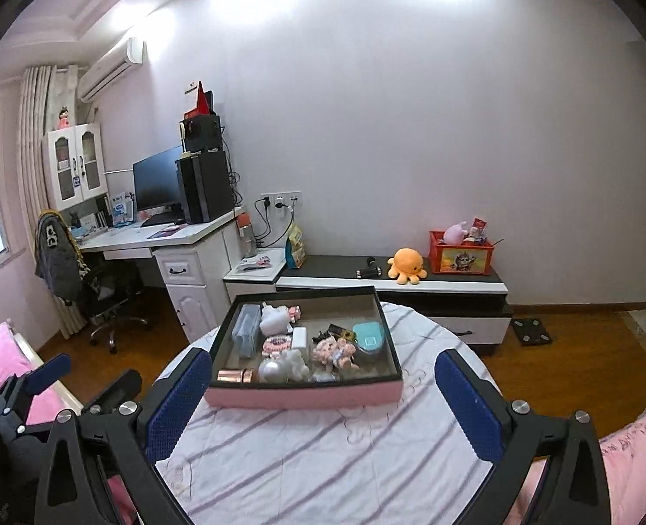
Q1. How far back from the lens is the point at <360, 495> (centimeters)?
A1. In this image, the depth of the point at <360, 495> is roughly 20.8 centimeters.

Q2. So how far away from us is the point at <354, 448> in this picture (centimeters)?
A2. The depth of the point at <354, 448> is 26.9 centimeters.

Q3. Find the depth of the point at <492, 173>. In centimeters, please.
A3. The point at <492, 173> has a depth from the camera of 122.1 centimeters.

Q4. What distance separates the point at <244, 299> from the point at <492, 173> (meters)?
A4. The point at <492, 173> lies at a distance from the point at <244, 299> of about 1.435 meters.

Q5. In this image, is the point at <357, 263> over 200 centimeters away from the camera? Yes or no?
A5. no

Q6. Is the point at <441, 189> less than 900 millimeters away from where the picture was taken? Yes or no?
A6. no

